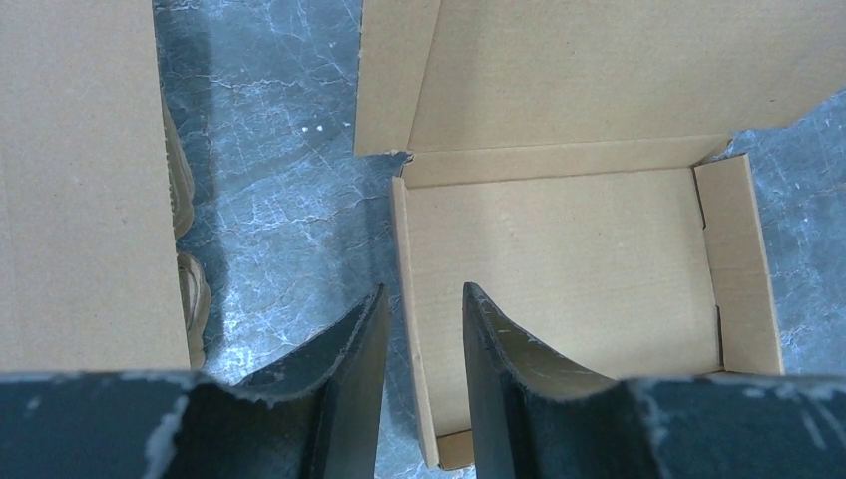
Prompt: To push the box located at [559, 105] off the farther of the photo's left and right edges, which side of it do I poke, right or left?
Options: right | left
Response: right

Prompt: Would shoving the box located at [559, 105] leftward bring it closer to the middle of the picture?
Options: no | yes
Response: yes

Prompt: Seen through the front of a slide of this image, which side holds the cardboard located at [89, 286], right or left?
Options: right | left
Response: left

